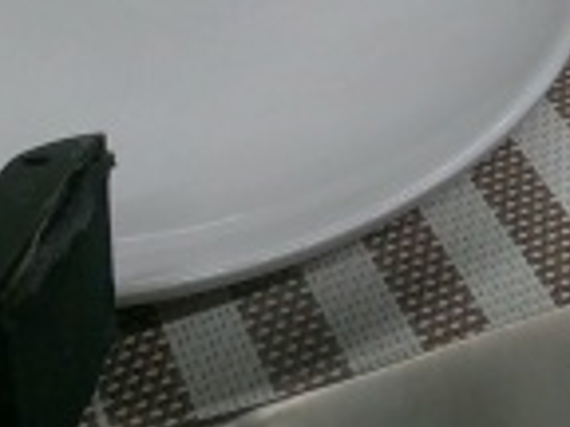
From this vantage point, how far off is the spot at pixel (271, 120) in centimetres? Roughly is fine. 17 cm
Camera-to-spot at pixel (556, 409) range in centimetres? Roughly is fine. 13 cm
depth of the spot at pixel (152, 171)
Give it in centimetres. Roughly is fine. 16 cm
